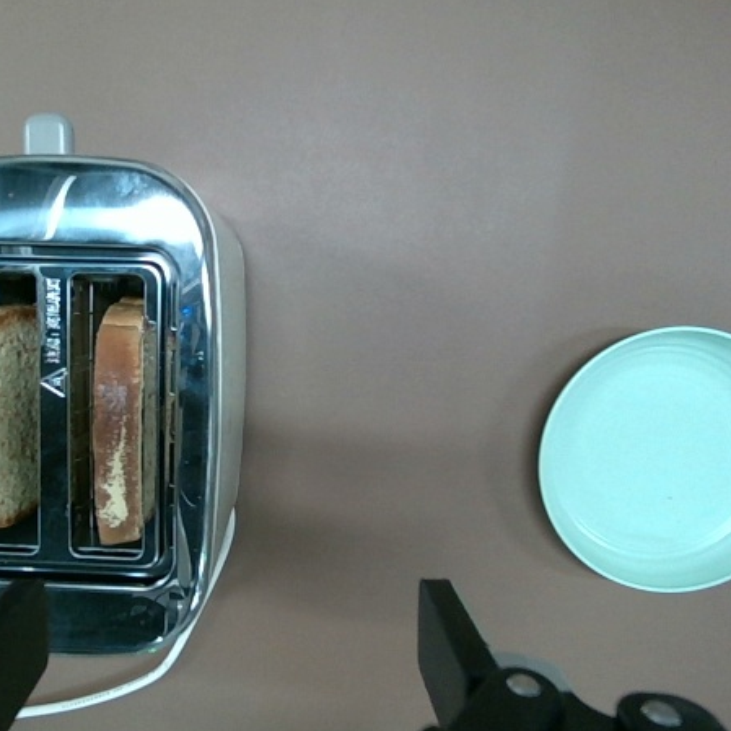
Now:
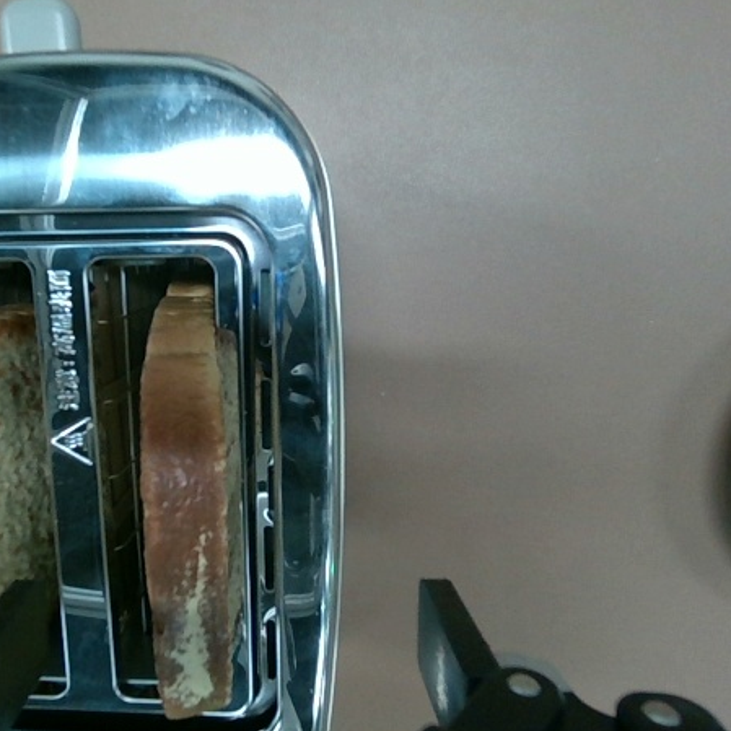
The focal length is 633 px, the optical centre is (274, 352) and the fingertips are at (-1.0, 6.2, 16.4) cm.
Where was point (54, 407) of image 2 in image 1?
[43, 363]
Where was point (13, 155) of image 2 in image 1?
[31, 211]
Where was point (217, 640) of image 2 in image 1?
[130, 481]
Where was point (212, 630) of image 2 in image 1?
[127, 473]
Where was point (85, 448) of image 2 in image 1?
[61, 387]
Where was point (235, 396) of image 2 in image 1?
[152, 356]
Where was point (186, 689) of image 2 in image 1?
[112, 512]
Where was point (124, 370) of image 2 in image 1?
[88, 345]
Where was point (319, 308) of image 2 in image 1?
[205, 307]
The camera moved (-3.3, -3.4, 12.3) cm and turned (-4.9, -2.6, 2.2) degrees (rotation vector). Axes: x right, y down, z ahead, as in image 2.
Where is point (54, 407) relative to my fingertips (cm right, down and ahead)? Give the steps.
Same point in image 1: (43, 363)
Lens distortion: small
Corrected for the turn = (43, 363) rotated by (4.9, 2.6, -2.2) degrees = (74, 317)
Shift in y = 317 − 407 = -90 px
Pixels from centre = 317 − 352 = -35 px
Depth = (focal length × move down − pixels from centre × move ahead) / shift = (633 × (-3.4) − (-35) × 12.3) / (-90) = (-2152.2 − (-430.5)) / (-90) = -1721.7 / (-90) = 19.1 cm
Right of the camera = (x − centre x) × depth / focal length = (54 − 274) × 19.1 / 633 = -6.6 cm
Down from the camera = (y − centre y) × depth / focal length = (407 − 352) × 19.1 / 633 = 1.7 cm
From the fingertips = (right, down, depth) − fingertips = (-6.6, 1.7, 19.1) − (-1.0, 6.2, 16.4) = (-5.6, -4.5, 2.7) cm
Between the fingers? no
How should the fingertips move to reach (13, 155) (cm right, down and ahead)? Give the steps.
Same point in image 1: (31, 211)
Lens distortion: small
Corrected for the turn = (31, 211) rotated by (4.9, 2.6, -2.2) degrees = (52, 165)
Shift in x = 52 − 13 = 39 px
Pixels from centre = 52 − 274 = -222 px
Depth = (focal length × move right − pixels from centre × move ahead) / shift = (633 × (-3.3) − (-222) × 12.3) / 39 = (-2088.9 − (-2730.6)) / 39 = 641.7 / 39 = 16.5 cm
Right of the camera = (x − centre x) × depth / focal length = (13 − 274) × 16.5 / 633 = -6.8 cm
Down from the camera = (y − centre y) × depth / focal length = (155 − 352) × 16.5 / 633 = -5.1 cm
From the fingertips = (right, down, depth) − fingertips = (-6.8, -5.1, 16.5) − (-1.0, 6.2, 16.4) = (-5.8, -11.3, 0.1) cm
Between the fingers? no
